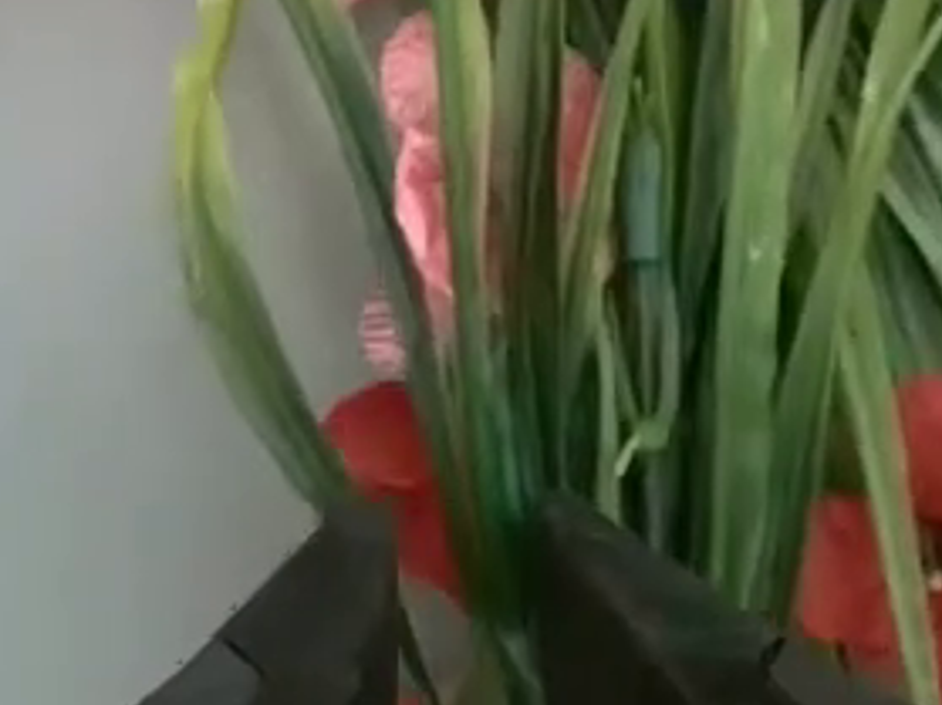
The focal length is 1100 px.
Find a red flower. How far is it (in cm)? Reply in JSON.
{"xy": [369, 423], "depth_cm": 11.7}
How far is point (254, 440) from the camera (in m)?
0.134
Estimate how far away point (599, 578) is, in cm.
8.4
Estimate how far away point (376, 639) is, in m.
0.076
